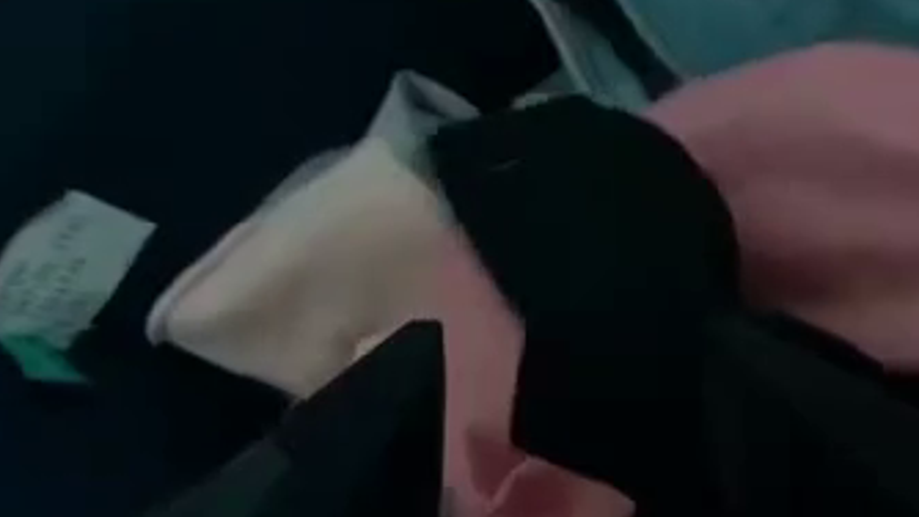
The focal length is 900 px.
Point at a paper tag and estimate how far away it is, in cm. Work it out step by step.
Pixel: (56, 276)
Opposite edges: (16, 361), (92, 196)
Apparent span = sqrt((92 - 16)**2 + (361 - 196)**2) = 182 px
Physical span ~ 5.2 cm
Distance = focal length * physical span / apparent span = 900 * 5.2 / 182 = 25.7 cm
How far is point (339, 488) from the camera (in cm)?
6.4
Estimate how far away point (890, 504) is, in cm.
6.5
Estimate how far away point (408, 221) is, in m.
0.222
